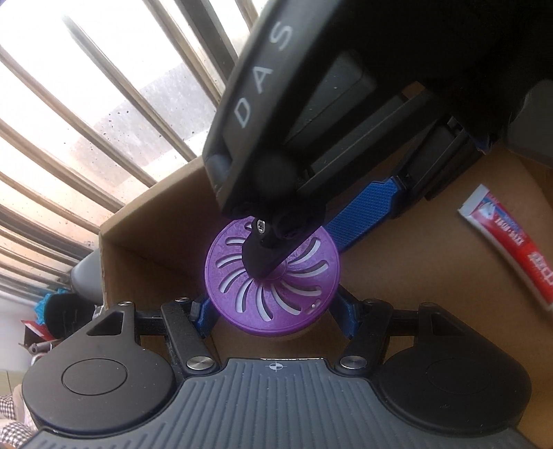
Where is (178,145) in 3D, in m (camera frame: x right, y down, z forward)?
(-0.209, -0.172, 0.511)

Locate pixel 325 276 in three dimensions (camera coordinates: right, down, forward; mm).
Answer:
(21, 22, 107)

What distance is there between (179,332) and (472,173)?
24.4 cm

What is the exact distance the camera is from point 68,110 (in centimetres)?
32.3

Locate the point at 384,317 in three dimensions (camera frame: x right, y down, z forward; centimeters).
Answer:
(4.0, 3.3, 8.3)

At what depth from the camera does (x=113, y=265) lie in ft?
0.436

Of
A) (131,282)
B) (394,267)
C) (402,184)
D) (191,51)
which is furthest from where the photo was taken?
(191,51)

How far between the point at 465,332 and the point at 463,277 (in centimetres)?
12.1

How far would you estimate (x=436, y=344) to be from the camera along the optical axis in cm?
6.0

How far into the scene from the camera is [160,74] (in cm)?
35.9

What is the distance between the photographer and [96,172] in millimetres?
484

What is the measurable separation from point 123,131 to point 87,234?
0.429 metres

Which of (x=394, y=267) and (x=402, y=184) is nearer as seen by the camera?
(x=402, y=184)

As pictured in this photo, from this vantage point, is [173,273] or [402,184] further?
[173,273]

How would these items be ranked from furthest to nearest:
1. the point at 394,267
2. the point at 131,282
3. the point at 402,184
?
the point at 394,267 → the point at 131,282 → the point at 402,184

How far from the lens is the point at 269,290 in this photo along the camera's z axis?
0.107 m

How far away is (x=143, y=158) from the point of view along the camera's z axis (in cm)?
50.9

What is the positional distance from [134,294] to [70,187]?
0.550 metres

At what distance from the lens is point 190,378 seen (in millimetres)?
53

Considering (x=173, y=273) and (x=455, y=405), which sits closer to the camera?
(x=455, y=405)

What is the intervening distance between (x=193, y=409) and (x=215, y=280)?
0.229ft

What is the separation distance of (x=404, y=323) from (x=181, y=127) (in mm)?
520

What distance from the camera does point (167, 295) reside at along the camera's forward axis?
17.3 centimetres
